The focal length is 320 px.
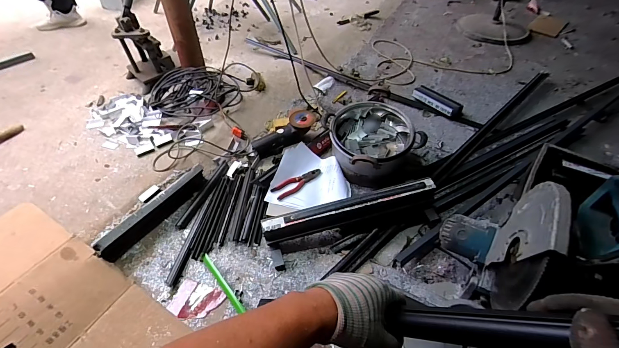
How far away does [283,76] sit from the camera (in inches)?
59.46

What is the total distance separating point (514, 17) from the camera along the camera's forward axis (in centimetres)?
225.1

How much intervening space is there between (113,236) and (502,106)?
1652 mm

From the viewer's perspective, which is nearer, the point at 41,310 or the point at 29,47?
the point at 41,310

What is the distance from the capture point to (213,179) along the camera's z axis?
1103 millimetres

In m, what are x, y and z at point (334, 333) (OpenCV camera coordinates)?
(0.027, 0.168, 0.333)

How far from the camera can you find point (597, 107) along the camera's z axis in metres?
1.43

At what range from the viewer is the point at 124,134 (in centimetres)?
124.1

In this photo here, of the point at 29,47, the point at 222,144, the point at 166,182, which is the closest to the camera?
the point at 166,182

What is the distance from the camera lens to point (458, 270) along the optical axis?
865 mm

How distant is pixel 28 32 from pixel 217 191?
2076 millimetres

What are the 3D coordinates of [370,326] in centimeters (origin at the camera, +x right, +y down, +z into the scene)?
(6.7, 16.9, 35.0)

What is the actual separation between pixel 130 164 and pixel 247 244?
0.53m

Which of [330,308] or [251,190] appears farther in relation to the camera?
[251,190]

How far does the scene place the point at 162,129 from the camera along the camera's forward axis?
1.22 meters

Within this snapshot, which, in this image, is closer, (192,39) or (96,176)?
(96,176)

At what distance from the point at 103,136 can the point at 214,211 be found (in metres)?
0.62

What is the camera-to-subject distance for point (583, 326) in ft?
0.72

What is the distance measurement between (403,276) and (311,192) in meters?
0.40

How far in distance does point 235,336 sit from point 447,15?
102.28 inches

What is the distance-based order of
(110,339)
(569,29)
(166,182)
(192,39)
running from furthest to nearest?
(569,29) > (192,39) > (166,182) > (110,339)

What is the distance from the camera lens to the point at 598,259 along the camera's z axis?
1.572 feet

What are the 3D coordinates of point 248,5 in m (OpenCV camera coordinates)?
(-0.438, -1.215, 2.277)
